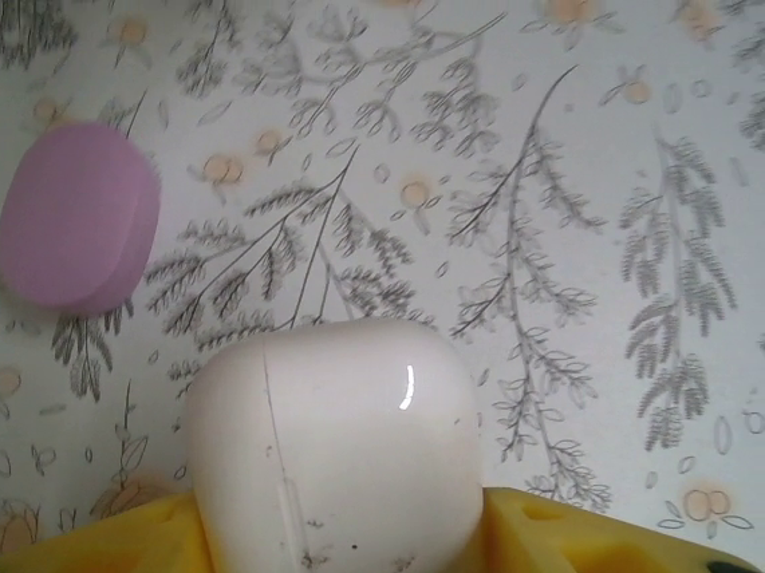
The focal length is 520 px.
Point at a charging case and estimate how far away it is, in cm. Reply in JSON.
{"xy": [334, 455], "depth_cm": 7.0}
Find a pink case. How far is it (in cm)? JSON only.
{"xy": [78, 220], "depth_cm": 15.3}
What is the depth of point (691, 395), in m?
0.16
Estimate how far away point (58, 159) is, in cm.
15.7
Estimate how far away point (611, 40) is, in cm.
19.0
